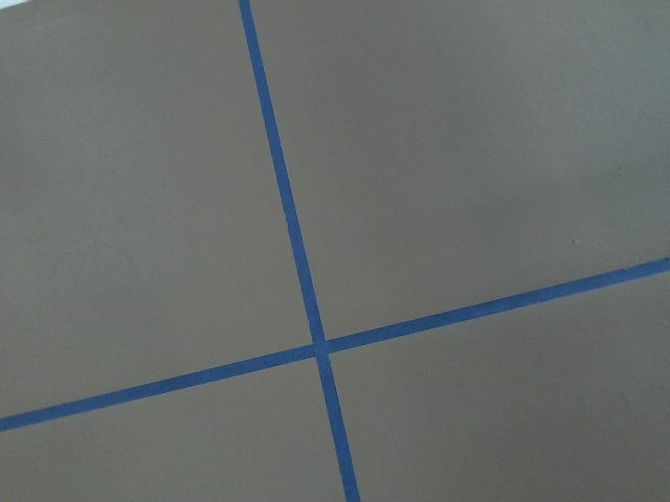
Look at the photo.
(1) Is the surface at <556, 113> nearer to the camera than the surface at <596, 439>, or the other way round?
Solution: the surface at <596, 439>
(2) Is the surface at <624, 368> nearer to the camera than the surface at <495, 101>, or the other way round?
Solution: the surface at <624, 368>
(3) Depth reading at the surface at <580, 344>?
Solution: about 35.2 cm
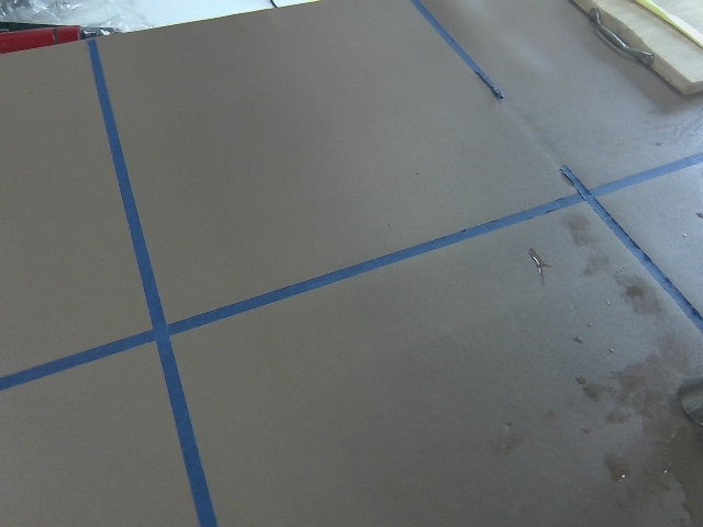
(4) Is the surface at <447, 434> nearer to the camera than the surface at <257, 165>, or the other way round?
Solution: the surface at <447, 434>
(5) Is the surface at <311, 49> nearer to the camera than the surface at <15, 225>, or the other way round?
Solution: the surface at <15, 225>
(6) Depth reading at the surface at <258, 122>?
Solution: about 52.0 cm
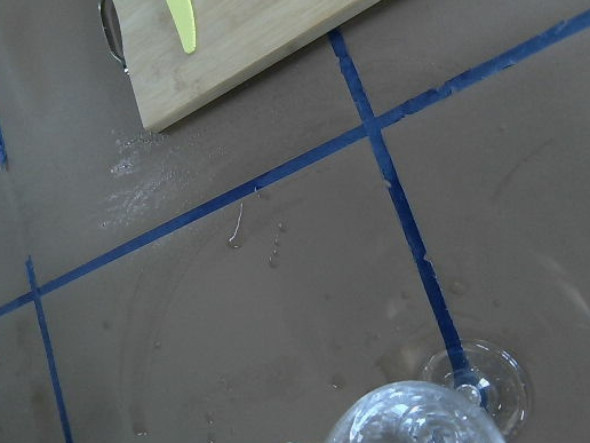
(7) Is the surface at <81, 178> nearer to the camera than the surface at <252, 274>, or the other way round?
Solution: the surface at <252, 274>
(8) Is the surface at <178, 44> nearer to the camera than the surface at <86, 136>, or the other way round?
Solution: the surface at <178, 44>
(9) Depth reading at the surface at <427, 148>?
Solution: about 37.3 cm
